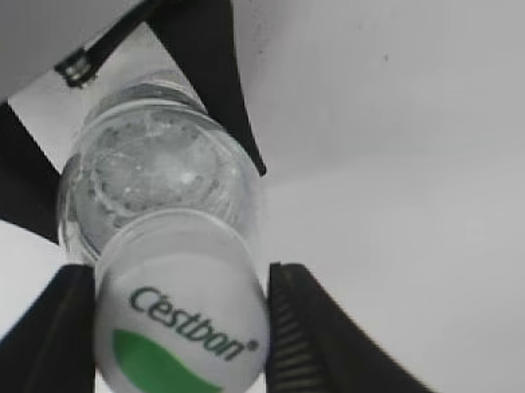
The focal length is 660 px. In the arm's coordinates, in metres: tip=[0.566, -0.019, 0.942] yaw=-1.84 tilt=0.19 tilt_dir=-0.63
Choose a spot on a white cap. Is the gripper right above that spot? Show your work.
White cap: pixel (180, 334)
Spot straight below the gripper: (183, 314)
Error right in the image: about -0.001 m
Error up in the image: about 0.002 m
Image right, in the arm's axes = (cos(yaw), sin(yaw)) = (cos(-1.84), sin(-1.84)) = (-0.266, -0.964)
Image up, in the arm's axes = (-sin(yaw), cos(yaw)) = (0.964, -0.266)
Move = error right * image right + error up * image up = -0.001 * (-0.266, -0.964) + 0.002 * (0.964, -0.266) = (0.002, 0.000) m
Goal = tip + move = (0.566, -0.019) + (0.002, 0.000) = (0.568, -0.019) m
Distance to move = sqrt(0.002^2 + 0.000^2) = 0.002 m
Lined up (within 0.02 m)? 0.002 < 0.02, so yes
